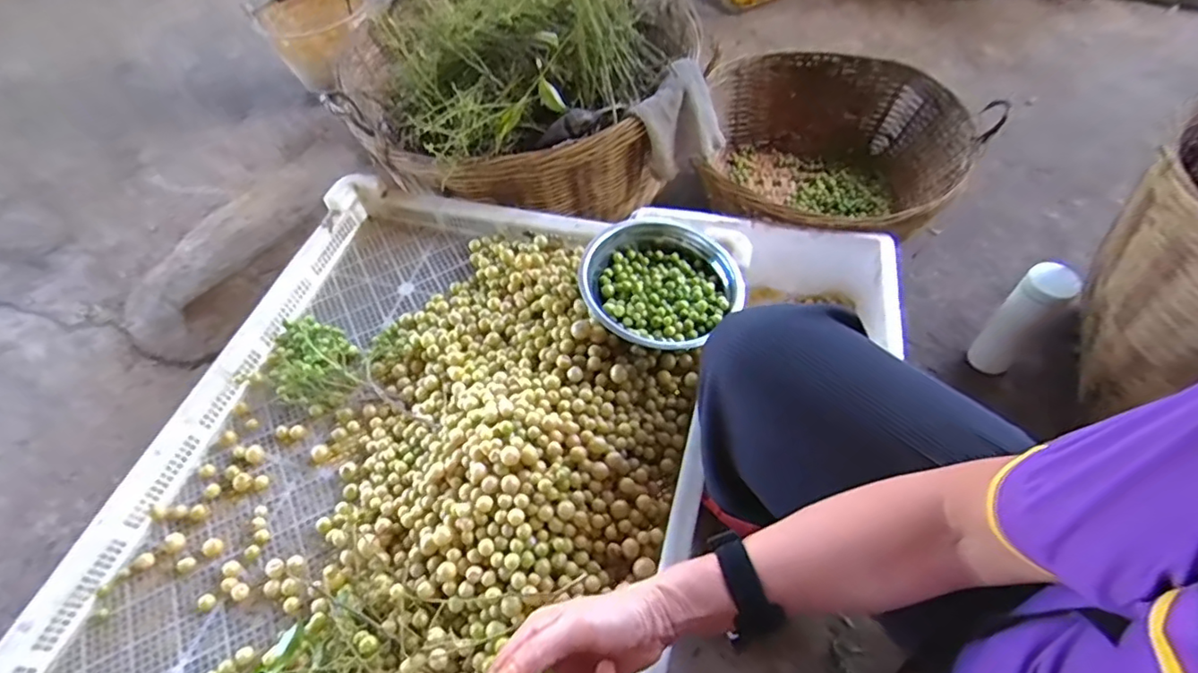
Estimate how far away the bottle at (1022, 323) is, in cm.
83.9
